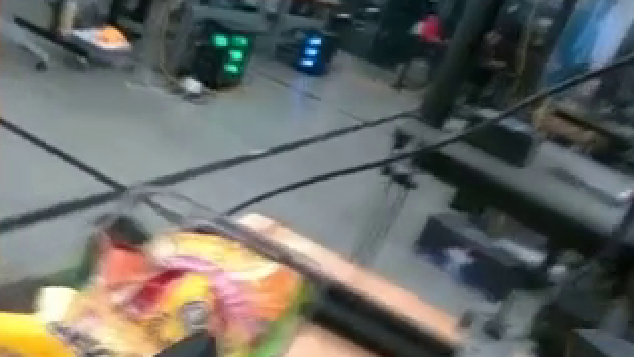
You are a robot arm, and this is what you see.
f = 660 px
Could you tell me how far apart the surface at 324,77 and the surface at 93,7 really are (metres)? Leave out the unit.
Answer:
1.97
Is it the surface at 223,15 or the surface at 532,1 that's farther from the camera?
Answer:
surface at 223,15
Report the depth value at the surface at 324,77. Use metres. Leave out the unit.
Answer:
5.82
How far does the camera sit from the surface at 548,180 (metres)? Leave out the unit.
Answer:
1.02
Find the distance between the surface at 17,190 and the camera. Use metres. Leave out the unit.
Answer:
2.50
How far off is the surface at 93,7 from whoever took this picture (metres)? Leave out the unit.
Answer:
4.79
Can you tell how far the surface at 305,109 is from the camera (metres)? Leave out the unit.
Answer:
5.37
